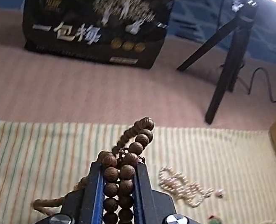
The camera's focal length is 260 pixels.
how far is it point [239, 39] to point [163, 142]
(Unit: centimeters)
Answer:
19.5
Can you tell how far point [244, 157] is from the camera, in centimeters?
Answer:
37.8
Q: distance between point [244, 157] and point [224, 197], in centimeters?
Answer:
8.9
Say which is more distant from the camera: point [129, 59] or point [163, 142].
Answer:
point [129, 59]
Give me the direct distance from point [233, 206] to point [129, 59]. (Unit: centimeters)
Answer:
29.1
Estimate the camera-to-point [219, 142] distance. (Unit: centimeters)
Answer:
38.6
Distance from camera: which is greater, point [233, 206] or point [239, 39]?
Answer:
point [239, 39]
